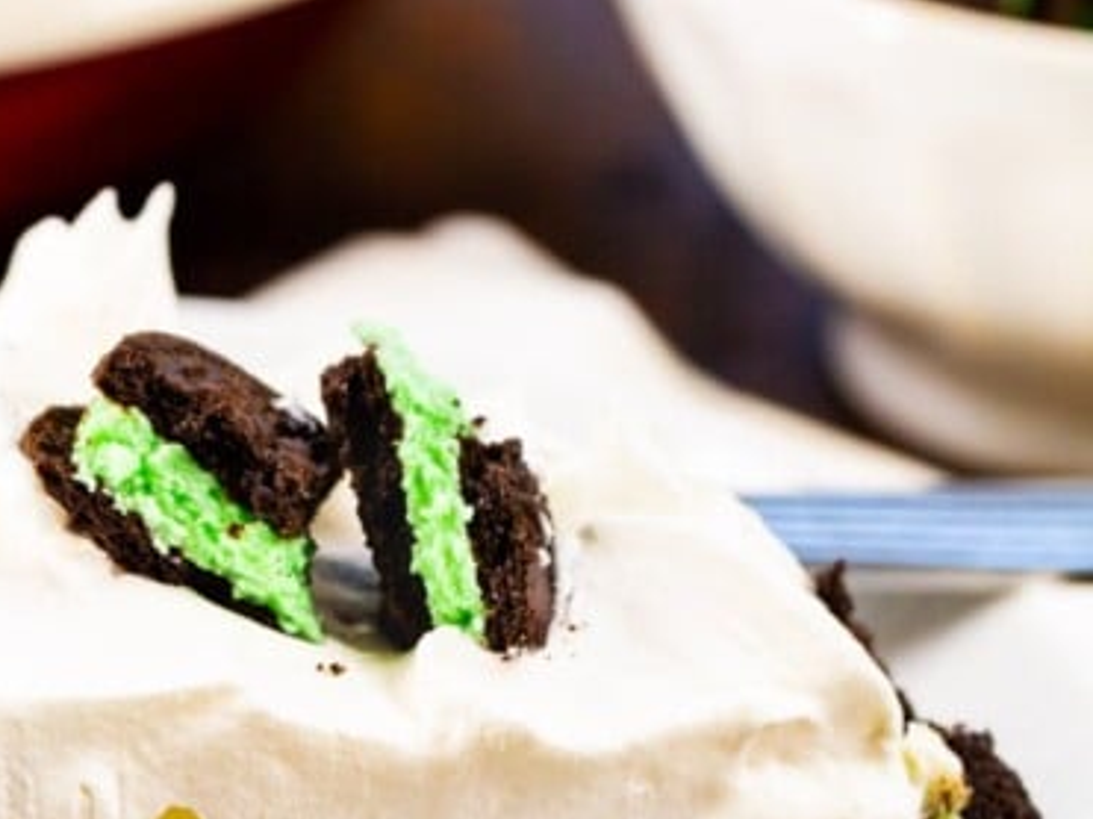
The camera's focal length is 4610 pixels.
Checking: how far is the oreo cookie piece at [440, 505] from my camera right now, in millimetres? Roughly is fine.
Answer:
418 mm
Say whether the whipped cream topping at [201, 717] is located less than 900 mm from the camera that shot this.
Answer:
yes
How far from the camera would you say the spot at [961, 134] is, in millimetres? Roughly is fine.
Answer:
562 mm
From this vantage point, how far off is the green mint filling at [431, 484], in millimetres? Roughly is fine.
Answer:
419 mm
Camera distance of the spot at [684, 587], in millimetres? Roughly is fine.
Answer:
425 mm
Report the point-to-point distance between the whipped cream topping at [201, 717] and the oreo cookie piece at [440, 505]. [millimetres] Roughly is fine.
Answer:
35 mm
